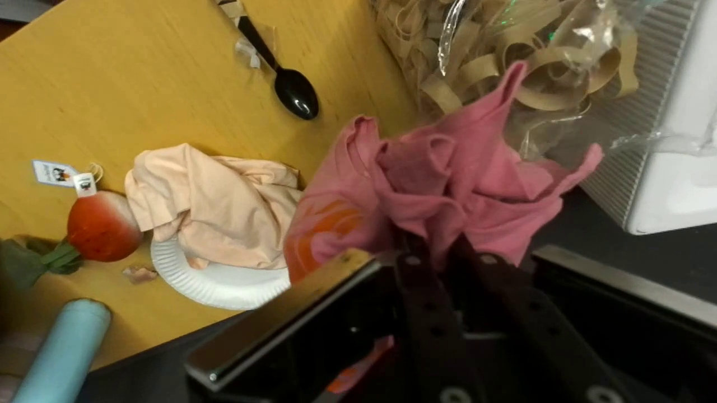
> Report the depth value at pixel (329, 297). Use a full sentence.
Pixel (329, 297) lies at roughly 0.107 metres from the camera.
> How far does the camera sit from pixel (572, 32)? Use a full sentence.
The range from the camera to pixel (572, 32) is 0.234 metres.
> Quick one: depth of pixel (138, 114)? Use a full sentence.
In this image, the depth of pixel (138, 114) is roughly 0.429 metres.
> Quick one: pixel (53, 303) or pixel (200, 98), which is farther out from the camera? Use a full sentence.
Of pixel (200, 98) and pixel (53, 303), the more distant from the viewpoint is pixel (53, 303).
